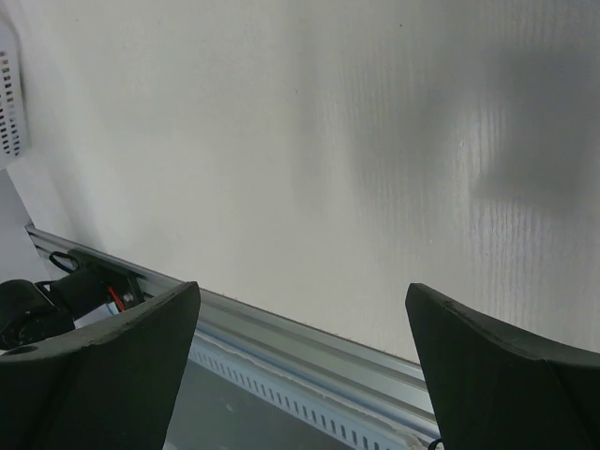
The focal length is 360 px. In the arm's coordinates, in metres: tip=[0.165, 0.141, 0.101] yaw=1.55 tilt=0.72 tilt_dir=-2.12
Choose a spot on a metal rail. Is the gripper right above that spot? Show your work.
Metal rail: pixel (310, 347)
Where the gripper would land: (400, 195)
Gap right in the picture ≈ -0.062 m
Gap up in the picture ≈ -0.169 m
Picture right, in the arm's axes = (cos(yaw), sin(yaw)) = (cos(1.55), sin(1.55)) = (0.021, 1.000)
Picture up, in the arm's axes = (-sin(yaw), cos(yaw)) = (-1.000, 0.021)
Move = gap right × picture right + gap up × picture up = -0.062 × (0.021, 1.000) + (-0.169) × (-1.000, 0.021) = (0.168, -0.066) m
Goal = tip + move = (0.165, 0.141) + (0.168, -0.066) = (0.333, 0.075) m
Length of the move = √(0.168² + (-0.066)²) = 0.180 m
Lined up (within 0.02 m)? 0.180 ≥ 0.02, so no
